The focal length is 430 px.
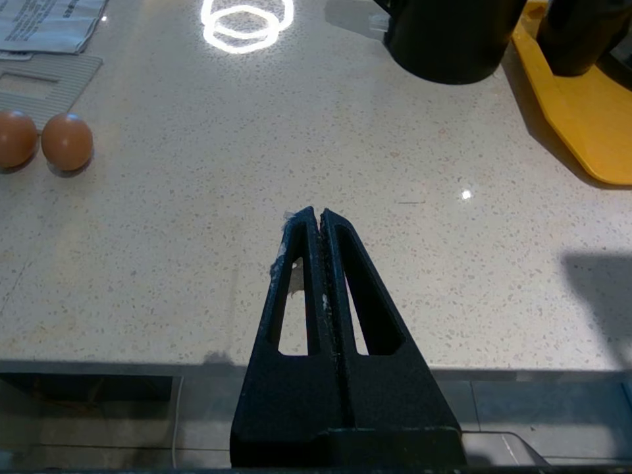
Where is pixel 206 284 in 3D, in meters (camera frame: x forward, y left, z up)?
(0.343, 0.091, -0.039)

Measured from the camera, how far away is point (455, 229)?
39.2 centimetres

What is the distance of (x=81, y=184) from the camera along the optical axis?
38.7 centimetres

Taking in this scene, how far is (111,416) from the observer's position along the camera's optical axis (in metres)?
1.060

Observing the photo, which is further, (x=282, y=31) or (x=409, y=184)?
(x=282, y=31)

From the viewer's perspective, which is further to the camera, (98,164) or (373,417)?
(98,164)

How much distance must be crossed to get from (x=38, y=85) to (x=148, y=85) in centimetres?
12.4

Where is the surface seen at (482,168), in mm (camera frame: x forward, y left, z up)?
(436, -163, 68)

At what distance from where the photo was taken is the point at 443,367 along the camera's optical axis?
324 mm

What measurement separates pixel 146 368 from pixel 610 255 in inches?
15.79

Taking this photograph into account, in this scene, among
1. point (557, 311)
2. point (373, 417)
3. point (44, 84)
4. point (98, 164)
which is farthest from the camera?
point (44, 84)

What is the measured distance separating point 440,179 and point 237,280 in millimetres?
220

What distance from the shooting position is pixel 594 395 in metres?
1.147

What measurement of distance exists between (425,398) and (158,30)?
570 millimetres

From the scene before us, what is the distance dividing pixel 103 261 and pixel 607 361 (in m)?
0.408

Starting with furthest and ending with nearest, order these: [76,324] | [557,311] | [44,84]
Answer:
[44,84] > [557,311] > [76,324]

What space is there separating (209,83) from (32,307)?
0.975ft

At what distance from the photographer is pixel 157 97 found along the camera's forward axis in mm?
455

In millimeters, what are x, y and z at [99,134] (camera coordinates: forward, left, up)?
(422, 226, 107)

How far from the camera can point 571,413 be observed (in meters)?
1.124

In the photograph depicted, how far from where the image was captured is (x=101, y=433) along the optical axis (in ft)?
3.404

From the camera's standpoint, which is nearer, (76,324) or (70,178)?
(76,324)

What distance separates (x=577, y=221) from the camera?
409 millimetres
